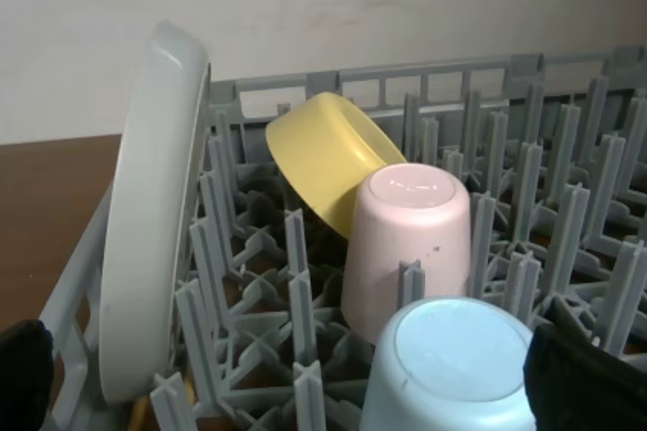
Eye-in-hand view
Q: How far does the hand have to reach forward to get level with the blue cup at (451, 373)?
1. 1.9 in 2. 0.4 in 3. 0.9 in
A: 1
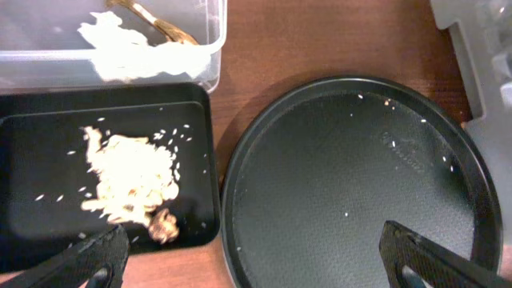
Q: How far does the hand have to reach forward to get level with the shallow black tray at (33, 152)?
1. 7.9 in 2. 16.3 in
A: 1
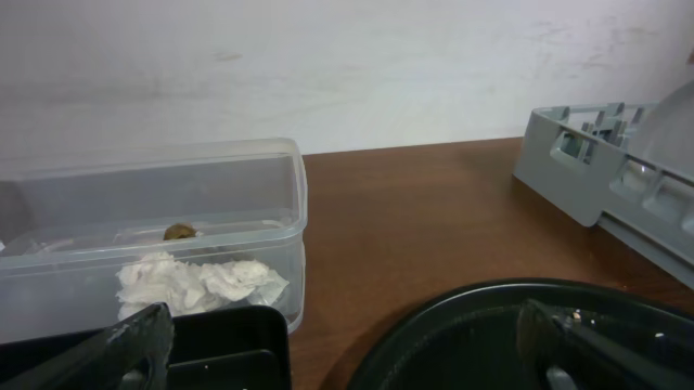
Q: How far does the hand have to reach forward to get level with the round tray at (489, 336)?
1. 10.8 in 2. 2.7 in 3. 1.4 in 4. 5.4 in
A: 4
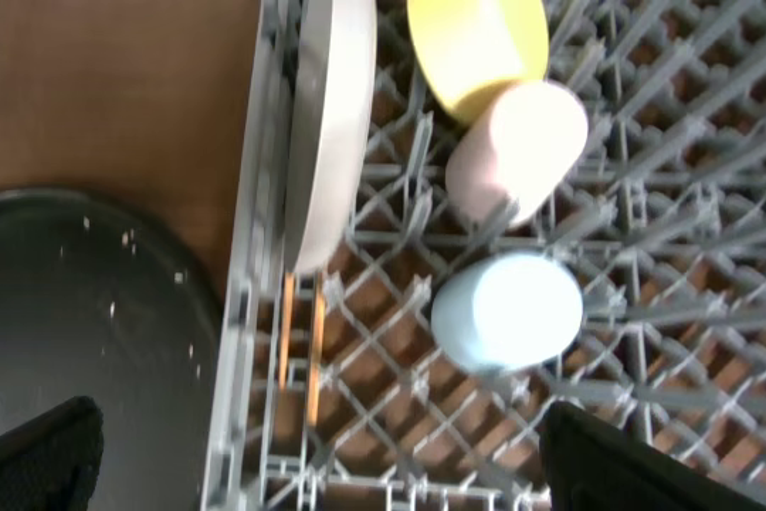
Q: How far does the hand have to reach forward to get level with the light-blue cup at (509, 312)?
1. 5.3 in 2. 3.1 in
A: 1
